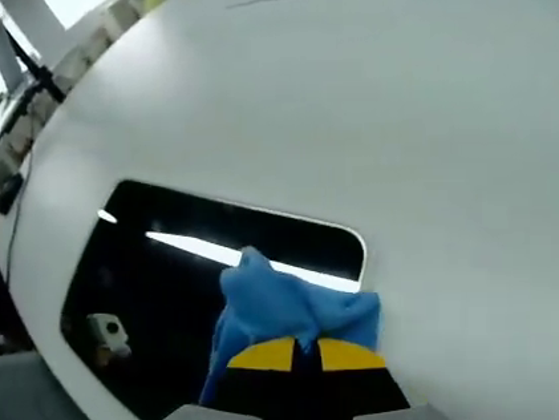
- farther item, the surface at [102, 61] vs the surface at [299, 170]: The surface at [102, 61]
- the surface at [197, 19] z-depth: 16.9 inches
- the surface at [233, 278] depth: 5.0 inches
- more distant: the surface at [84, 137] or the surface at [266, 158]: The surface at [84, 137]
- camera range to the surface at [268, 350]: 3.6 inches
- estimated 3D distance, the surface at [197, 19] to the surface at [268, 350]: 21.9 inches
